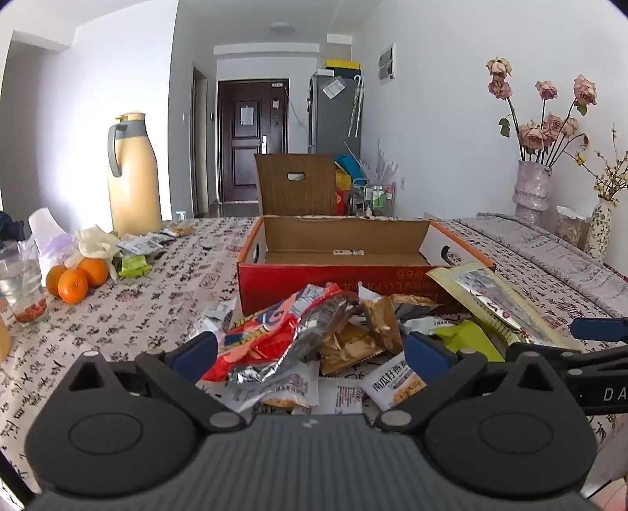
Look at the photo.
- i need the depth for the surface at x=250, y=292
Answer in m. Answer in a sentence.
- The surface at x=250, y=292 sits about 0.33 metres away.
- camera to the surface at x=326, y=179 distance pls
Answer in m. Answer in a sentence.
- It's roughly 1.36 metres from the lens.
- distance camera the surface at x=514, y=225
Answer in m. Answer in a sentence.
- The surface at x=514, y=225 sits about 0.75 metres away.
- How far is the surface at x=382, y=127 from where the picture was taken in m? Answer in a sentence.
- Its depth is about 2.37 metres.
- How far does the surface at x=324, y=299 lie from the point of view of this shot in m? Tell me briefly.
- About 0.20 metres from the camera.
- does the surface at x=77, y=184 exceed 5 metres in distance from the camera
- no
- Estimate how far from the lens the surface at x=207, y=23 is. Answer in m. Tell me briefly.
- 2.65 metres, roughly.
